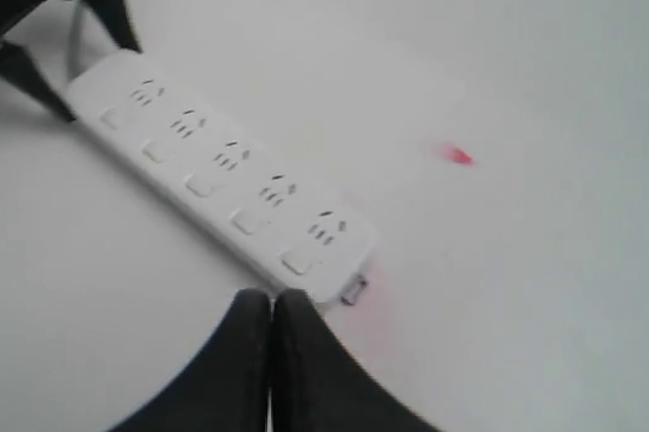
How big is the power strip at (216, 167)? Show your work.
Real size ≈ 25.7 cm
Edge pixels: (94, 66), (362, 288)
Size in pixels = √((362 − 94)² + (288 − 66)²) = 348 px
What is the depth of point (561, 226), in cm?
42.5
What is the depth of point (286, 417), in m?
0.086
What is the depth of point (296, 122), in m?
0.472
